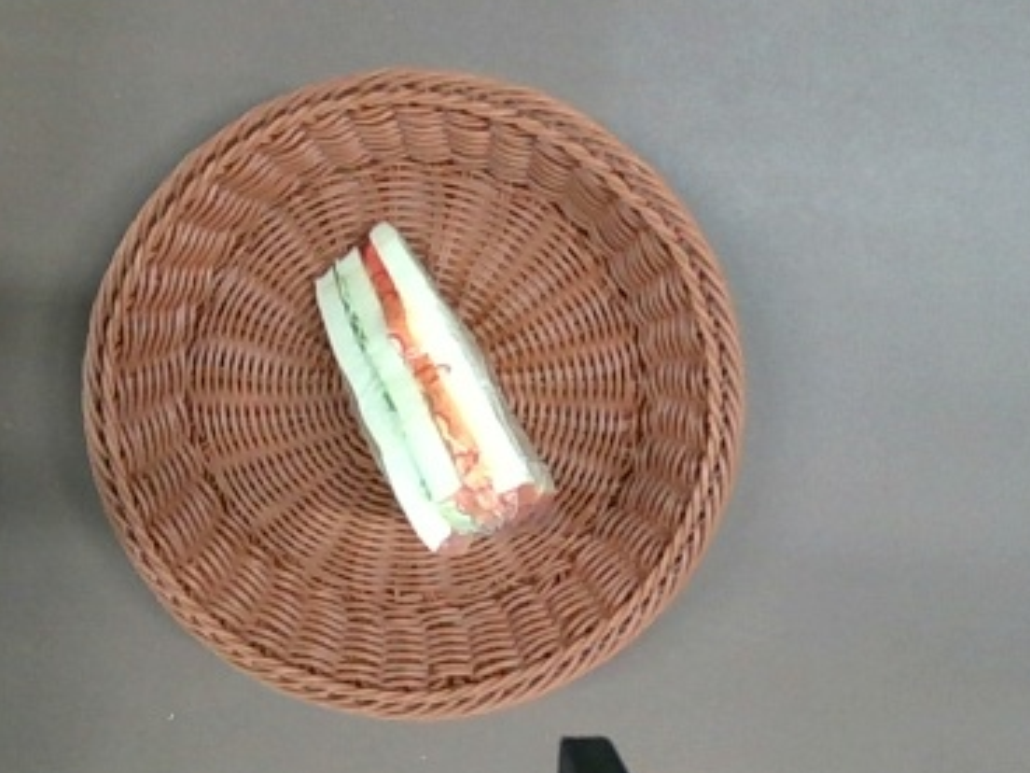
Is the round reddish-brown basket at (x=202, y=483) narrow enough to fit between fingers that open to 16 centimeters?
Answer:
Nope
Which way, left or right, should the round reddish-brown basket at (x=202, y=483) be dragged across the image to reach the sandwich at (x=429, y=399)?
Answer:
Right
